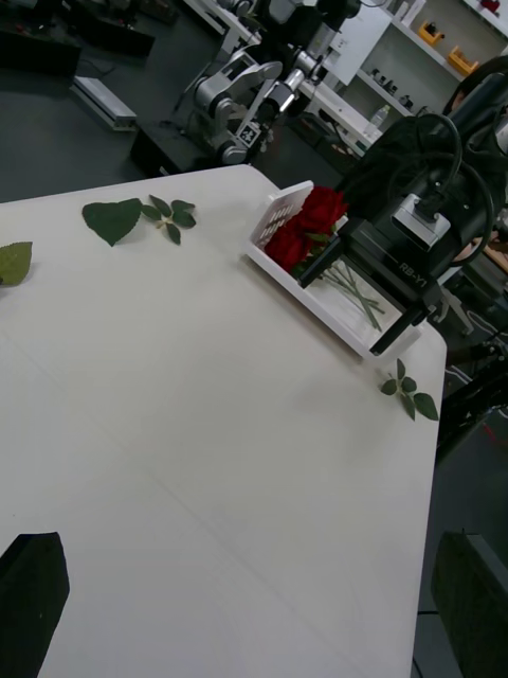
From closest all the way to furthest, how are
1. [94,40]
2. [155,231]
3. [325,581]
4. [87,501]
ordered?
[87,501], [325,581], [155,231], [94,40]

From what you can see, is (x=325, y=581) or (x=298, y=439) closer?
(x=325, y=581)

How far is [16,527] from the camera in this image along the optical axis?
324 millimetres

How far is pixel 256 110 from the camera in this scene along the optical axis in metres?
2.004

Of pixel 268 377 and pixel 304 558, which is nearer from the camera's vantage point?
pixel 304 558

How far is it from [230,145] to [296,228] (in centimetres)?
177.2

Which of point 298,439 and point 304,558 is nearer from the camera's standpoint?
point 304,558

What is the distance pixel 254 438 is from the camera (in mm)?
518

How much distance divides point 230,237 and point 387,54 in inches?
222.34

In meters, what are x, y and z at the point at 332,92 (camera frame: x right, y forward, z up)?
(0.620, 3.148, 1.887)

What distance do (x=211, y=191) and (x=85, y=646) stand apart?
2.641 ft

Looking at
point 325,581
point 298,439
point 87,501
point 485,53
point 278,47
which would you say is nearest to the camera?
point 87,501

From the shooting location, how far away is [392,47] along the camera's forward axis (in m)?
5.005

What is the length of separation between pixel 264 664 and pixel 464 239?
1.375ft

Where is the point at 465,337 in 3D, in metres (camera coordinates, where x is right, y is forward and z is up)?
(1.858, 3.596, 0.015)

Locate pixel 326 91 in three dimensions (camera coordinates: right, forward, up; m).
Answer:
(0.553, 3.047, 1.834)

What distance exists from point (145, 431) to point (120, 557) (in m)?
0.126

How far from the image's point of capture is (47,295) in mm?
484

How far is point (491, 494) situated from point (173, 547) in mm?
2368

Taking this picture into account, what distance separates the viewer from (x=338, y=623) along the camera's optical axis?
0.420 meters

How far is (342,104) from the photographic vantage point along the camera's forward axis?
304.0cm

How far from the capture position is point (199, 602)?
1.188 ft

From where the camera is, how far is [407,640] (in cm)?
45.2
